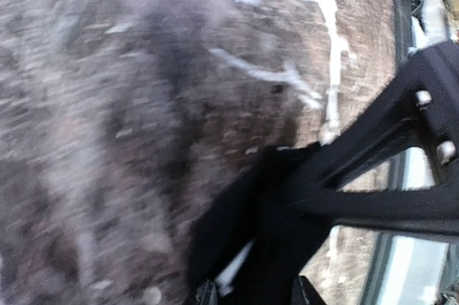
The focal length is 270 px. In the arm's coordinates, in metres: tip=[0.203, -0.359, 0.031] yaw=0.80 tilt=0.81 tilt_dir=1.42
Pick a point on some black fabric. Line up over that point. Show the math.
Black fabric: at (248, 213)
Spot straight below the gripper: (227, 275)
Gap right in the image ≈ 0.012 m
Gap up in the image ≈ 0.025 m
Image right, in the arm's axes = (cos(yaw), sin(yaw)) = (cos(0.80), sin(0.80)) = (0.697, 0.717)
Image up, in the arm's axes = (-sin(yaw), cos(yaw)) = (-0.717, 0.697)
Move = gap right × image right + gap up × image up = 0.012 × (0.697, 0.717) + 0.025 × (-0.717, 0.697) = (-0.010, 0.026) m
Target = tip + move = (0.203, -0.359) + (-0.010, 0.026) = (0.193, -0.333) m
Distance to move = √((-0.010)² + 0.026²) = 0.028 m
Already lined up (within 0.02 m)? 0.028 ≥ 0.02, so no
